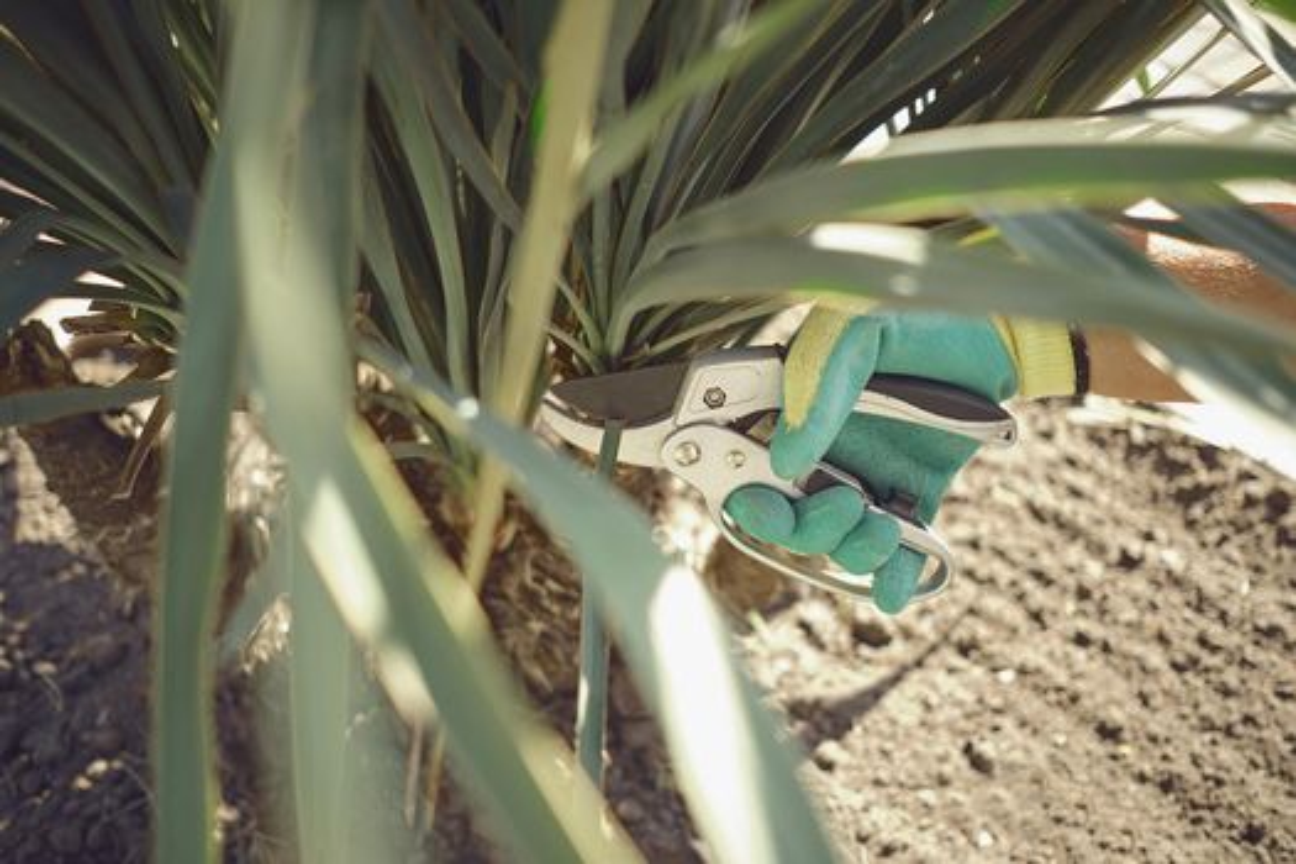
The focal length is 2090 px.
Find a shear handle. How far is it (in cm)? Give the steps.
Pixel: (749, 467)
Edge pixels: (662, 445), (941, 588)
Size in the image = sqrt((941 - 662)^2 + (588 - 445)^2) = 314 px
Real size: about 13.8 cm
Depth = focal length * real size / size in the image = 2090 * 13.8 / 314 = 91.9 cm
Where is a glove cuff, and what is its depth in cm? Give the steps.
Pixel: (1040, 356)
Edge pixels: (1003, 317), (1067, 393)
Size in the image = sqrt((1067 - 1003)^2 + (393 - 317)^2) = 99 px
Real size: about 4.5 cm
Depth = focal length * real size / size in the image = 2090 * 4.5 / 99 = 95.0 cm
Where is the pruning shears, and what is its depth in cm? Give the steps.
Pixel: (734, 450)
Edge pixels: (546, 401), (1005, 445)
Size in the image = sqrt((1005 - 546)^2 + (445 - 401)^2) = 461 px
Real size: about 20.1 cm
Depth = focal length * real size / size in the image = 2090 * 20.1 / 461 = 91.1 cm
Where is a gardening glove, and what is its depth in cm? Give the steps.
Pixel: (887, 440)
Edge pixels: (766, 541), (1018, 319)
Size in the image = sqrt((1018 - 766)^2 + (541 - 319)^2) = 336 px
Real size: about 14.8 cm
Depth = focal length * real size / size in the image = 2090 * 14.8 / 336 = 92.1 cm
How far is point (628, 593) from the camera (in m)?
0.554
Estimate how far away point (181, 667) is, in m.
0.599
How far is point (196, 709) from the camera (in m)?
0.600
